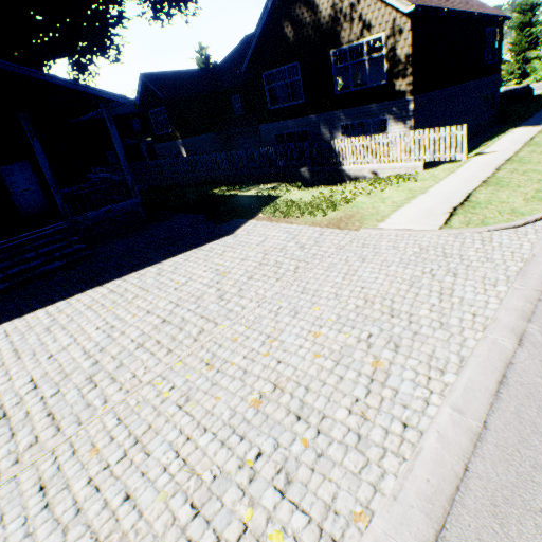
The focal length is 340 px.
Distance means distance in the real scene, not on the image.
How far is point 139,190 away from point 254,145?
11894 mm

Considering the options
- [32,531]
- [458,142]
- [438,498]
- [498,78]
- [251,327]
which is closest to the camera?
[438,498]

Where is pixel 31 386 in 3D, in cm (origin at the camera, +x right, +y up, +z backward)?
(-360, -173, -517)

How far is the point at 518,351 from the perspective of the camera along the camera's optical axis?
3934 mm

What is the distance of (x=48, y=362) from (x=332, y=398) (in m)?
4.76

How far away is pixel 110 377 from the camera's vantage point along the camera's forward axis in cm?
500

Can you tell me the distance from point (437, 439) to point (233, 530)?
76.2 inches

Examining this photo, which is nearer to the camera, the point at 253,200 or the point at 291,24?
the point at 253,200

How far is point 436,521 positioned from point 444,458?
0.53 m

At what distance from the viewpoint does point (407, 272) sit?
19.4 feet

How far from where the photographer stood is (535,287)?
4.92 m

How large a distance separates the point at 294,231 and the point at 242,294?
3330mm

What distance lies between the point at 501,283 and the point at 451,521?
372cm

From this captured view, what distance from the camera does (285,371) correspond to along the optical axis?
4.33 m

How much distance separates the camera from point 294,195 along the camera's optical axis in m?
13.0

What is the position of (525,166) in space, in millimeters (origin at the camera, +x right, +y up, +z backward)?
(7707, 3179, -10148)

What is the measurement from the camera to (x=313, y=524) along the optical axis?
9.08ft

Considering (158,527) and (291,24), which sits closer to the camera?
(158,527)

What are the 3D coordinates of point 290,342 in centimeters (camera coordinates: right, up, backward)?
(27, -99, -484)

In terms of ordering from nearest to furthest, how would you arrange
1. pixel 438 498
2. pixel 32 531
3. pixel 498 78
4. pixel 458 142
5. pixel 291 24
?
1. pixel 438 498
2. pixel 32 531
3. pixel 458 142
4. pixel 291 24
5. pixel 498 78

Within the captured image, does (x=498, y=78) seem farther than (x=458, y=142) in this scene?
Yes

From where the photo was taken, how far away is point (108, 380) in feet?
16.2

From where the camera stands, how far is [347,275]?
6293mm
